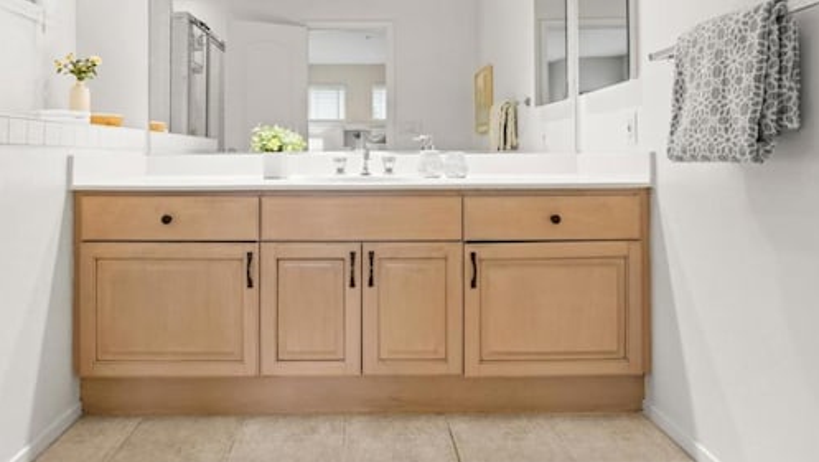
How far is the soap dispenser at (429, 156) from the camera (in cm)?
269.3
